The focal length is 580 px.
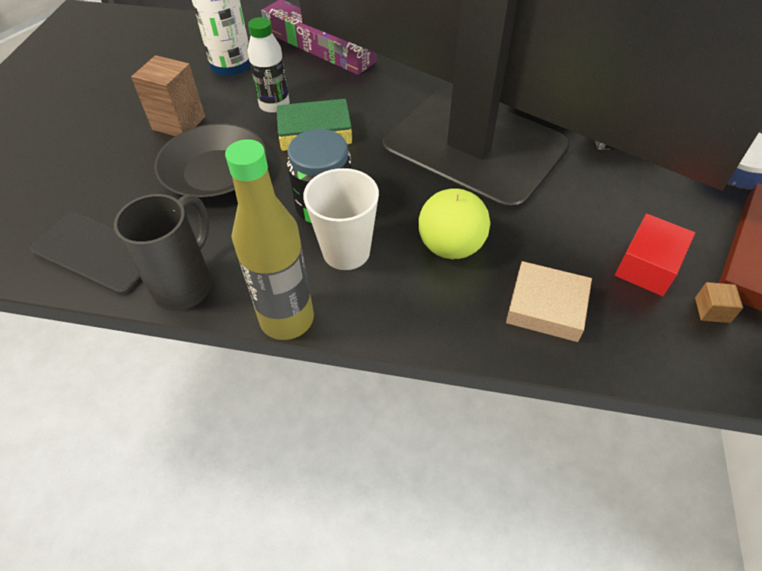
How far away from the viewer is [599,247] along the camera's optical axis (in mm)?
693

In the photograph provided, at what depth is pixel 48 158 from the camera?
80.2 cm

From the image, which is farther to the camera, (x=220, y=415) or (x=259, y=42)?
(x=220, y=415)

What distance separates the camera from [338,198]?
66.6 centimetres

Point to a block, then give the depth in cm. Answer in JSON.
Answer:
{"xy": [718, 302], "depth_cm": 60.5}

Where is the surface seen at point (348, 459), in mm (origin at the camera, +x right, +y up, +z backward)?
(-80, -434, -1440)

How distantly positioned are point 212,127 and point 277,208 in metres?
0.372

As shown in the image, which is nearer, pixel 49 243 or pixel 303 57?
pixel 49 243

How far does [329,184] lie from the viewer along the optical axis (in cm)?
64.8

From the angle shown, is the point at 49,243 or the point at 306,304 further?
the point at 49,243

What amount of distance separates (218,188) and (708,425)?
2.063 feet

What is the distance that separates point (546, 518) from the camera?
53.16 inches

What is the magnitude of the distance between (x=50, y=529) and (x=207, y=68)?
3.680 feet

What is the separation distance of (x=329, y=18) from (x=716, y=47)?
493mm

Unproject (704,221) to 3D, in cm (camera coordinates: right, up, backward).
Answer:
(40.0, 8.0, -71.7)

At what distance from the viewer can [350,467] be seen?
142.9 cm

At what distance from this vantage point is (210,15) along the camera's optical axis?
83.9 centimetres

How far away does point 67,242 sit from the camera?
2.289 feet
